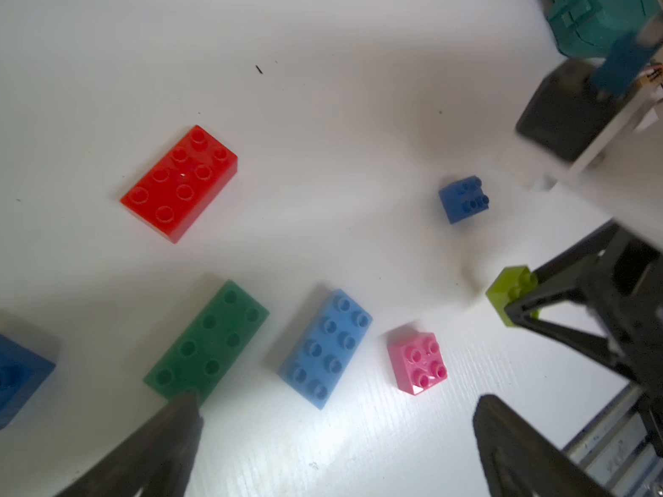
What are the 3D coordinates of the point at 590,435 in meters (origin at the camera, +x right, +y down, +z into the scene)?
(0.244, 0.165, 0.261)

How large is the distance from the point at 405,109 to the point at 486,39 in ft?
0.566

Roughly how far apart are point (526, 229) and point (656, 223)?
0.192 metres

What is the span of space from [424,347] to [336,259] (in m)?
0.087

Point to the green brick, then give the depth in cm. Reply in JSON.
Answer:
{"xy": [207, 342], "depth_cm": 15.7}

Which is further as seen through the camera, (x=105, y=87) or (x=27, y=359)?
(x=105, y=87)

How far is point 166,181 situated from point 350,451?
198mm

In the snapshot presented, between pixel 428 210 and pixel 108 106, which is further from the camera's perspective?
pixel 428 210

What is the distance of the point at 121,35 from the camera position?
0.195m

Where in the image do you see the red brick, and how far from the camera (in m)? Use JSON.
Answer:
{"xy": [180, 183], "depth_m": 0.170}

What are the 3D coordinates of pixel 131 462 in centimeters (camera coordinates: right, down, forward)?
(-4.6, 4.6, 6.6)

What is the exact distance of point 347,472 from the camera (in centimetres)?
18.6

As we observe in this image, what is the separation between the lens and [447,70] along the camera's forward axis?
0.981ft

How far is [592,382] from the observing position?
27.7 centimetres

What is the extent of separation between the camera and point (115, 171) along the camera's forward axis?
6.98 inches

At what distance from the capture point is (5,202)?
0.157 meters

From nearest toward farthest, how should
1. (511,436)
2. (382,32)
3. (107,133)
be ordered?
(511,436)
(107,133)
(382,32)

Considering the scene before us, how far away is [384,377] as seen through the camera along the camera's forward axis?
0.208 meters

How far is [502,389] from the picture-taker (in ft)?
0.787
